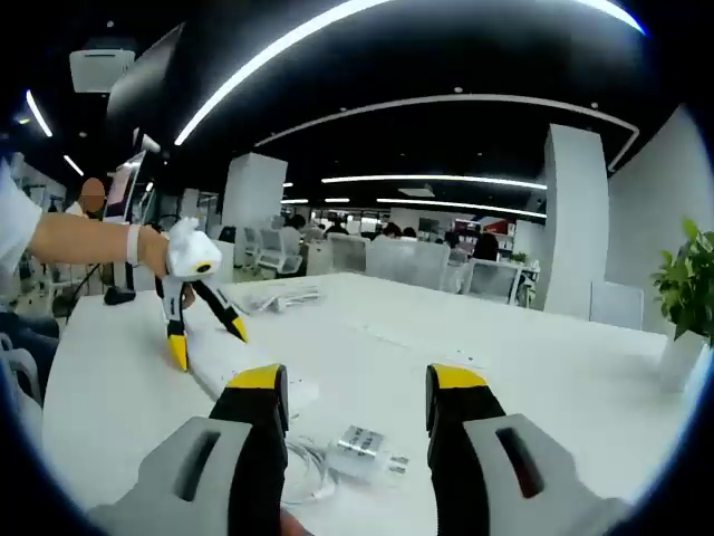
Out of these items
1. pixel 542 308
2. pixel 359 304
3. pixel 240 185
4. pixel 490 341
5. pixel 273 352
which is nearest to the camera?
pixel 273 352

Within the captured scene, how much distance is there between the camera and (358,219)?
4873mm

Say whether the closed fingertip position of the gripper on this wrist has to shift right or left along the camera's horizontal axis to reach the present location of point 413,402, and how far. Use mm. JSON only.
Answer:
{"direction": "right", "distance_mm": 57}

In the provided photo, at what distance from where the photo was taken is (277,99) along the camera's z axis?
2575 millimetres

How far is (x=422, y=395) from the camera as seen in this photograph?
0.260 meters

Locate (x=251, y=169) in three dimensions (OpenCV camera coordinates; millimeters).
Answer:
(-2246, -2093, 4389)

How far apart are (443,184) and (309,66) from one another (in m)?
3.740

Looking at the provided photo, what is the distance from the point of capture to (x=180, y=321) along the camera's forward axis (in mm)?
245

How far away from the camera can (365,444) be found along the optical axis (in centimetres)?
14.3

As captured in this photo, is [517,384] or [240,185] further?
[240,185]

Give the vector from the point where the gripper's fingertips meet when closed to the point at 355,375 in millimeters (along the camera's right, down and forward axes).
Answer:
(-13, 94, 174)

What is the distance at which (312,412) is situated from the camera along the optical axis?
21.6 centimetres

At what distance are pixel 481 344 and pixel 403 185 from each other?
4653mm

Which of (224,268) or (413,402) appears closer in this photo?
(413,402)

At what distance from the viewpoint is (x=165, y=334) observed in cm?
29.7

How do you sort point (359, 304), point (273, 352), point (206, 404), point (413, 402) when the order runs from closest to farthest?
point (206, 404)
point (413, 402)
point (273, 352)
point (359, 304)

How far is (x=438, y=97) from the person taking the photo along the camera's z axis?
2.097m

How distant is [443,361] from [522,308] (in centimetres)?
59.6

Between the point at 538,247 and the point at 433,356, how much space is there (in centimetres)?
556.5

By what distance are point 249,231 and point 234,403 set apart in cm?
457.7

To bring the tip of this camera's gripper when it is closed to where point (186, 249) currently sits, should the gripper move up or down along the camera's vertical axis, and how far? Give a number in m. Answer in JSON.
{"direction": "up", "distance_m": 0.079}

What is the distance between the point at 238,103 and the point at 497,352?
3998mm

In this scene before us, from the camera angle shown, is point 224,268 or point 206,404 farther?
point 224,268

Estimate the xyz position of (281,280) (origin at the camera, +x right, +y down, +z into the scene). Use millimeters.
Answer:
(-270, 50, 823)

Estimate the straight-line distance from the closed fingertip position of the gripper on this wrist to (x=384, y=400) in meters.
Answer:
0.162

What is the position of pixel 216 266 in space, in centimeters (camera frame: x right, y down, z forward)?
(-19.8, -0.1, 29.4)

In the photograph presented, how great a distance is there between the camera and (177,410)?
0.519ft
